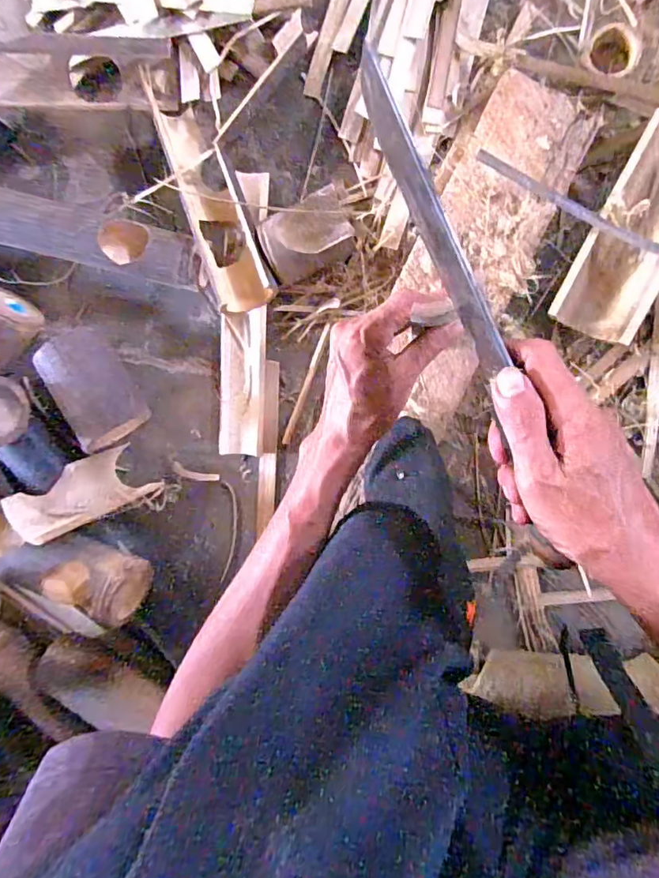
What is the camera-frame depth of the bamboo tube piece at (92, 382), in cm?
64.5
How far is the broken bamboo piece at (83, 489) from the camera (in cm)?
59.9
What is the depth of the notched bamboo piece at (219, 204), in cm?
60.9
